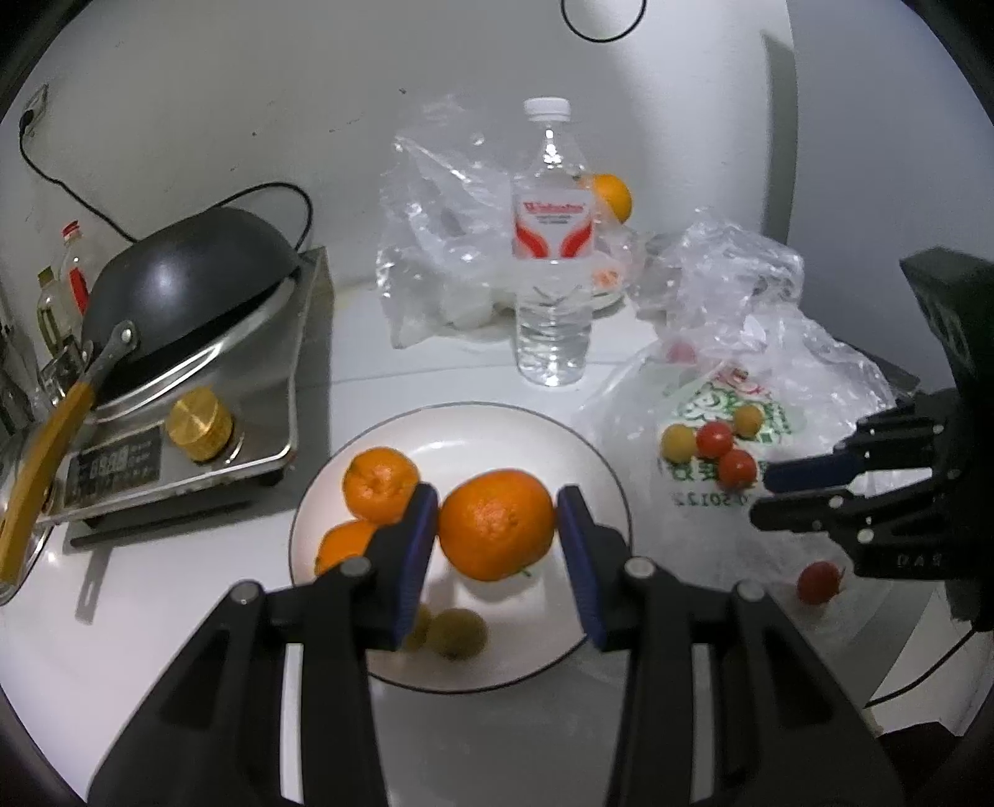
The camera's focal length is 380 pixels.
Setting something down next to the orange @ [498, 519] but not between the orange @ [498, 519] and the brass knob, which side of the orange @ [498, 519] should it go, left or right?
right
If the brass knob were knocked directly away from the orange @ [498, 519], would it slide toward the right or left edge of the picture?
left
